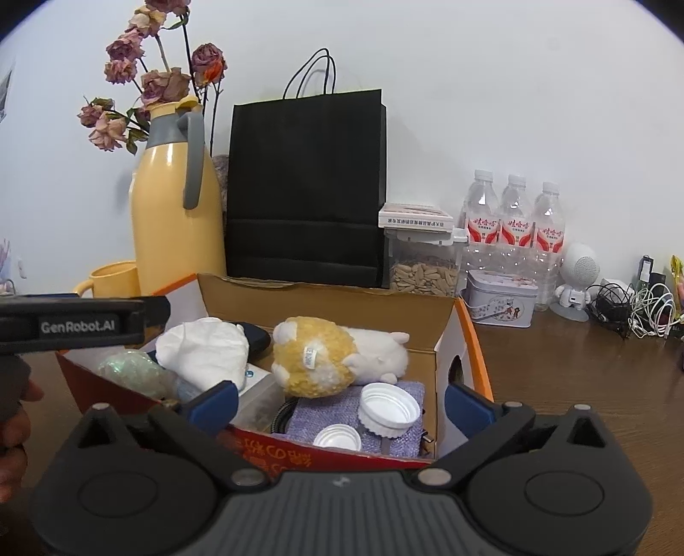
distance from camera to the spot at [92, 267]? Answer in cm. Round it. 76 cm.
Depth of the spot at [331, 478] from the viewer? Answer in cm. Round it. 6 cm.
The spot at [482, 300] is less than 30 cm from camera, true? Nope.
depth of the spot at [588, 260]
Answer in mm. 425 mm.
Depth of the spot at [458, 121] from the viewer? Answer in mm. 459 mm.
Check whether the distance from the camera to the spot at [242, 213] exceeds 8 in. Yep.
